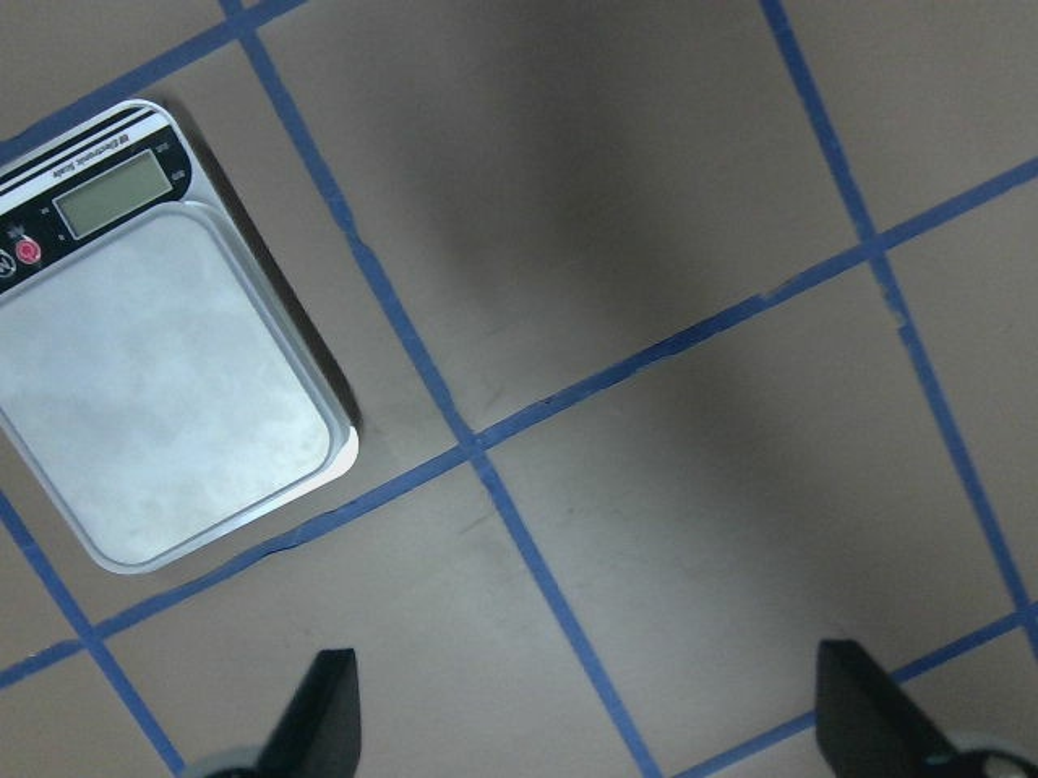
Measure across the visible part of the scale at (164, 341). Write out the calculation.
Physical size ≈ 20.4 cm
Edges: (32, 149), (240, 525)
Size in pixels = √((240 - 32)² + (525 - 149)²) = 430 px
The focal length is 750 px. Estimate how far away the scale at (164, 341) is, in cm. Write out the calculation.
Distance from the camera = focal length × physical size / size in pixels = 750 × 20.4 / 430 = 35.6 cm
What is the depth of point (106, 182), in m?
0.356
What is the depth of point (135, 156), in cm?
35.4
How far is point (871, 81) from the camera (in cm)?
38.3
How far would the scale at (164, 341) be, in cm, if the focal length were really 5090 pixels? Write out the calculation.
Distance from the camera = focal length × physical size / size in pixels = 5090 × 20.4 / 430 = 241.5 cm
